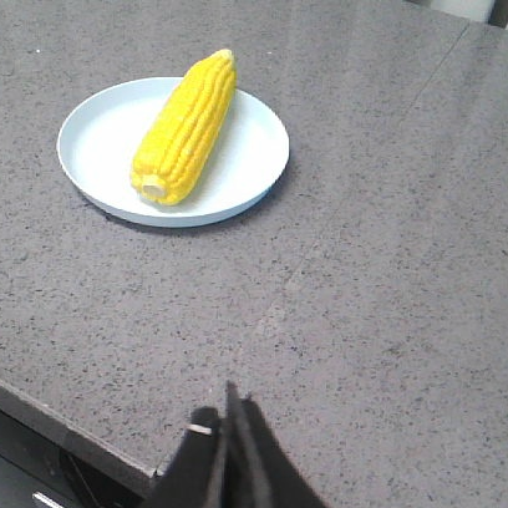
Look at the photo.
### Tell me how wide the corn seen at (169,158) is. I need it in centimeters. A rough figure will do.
5 cm

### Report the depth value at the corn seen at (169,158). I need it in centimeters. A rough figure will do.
44 cm

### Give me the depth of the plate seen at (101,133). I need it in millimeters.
517 mm

